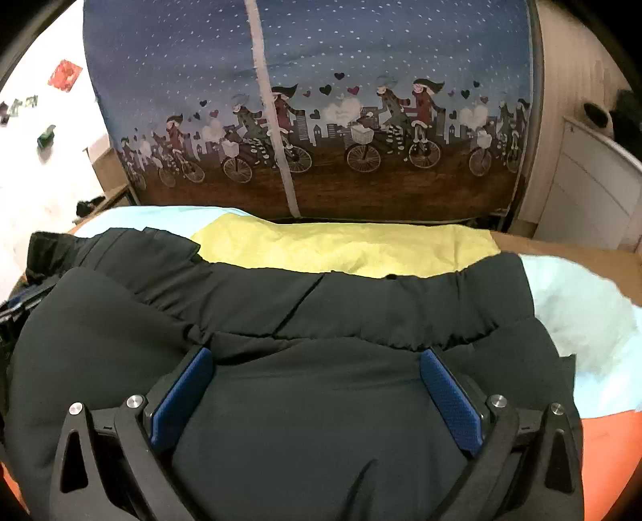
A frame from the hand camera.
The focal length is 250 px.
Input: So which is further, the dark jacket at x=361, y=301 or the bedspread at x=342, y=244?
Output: The bedspread.
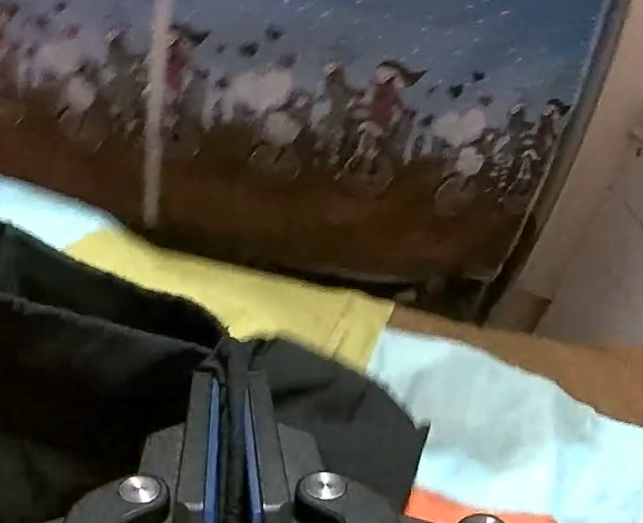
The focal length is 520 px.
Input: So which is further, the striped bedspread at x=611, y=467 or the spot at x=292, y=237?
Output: The spot at x=292, y=237.
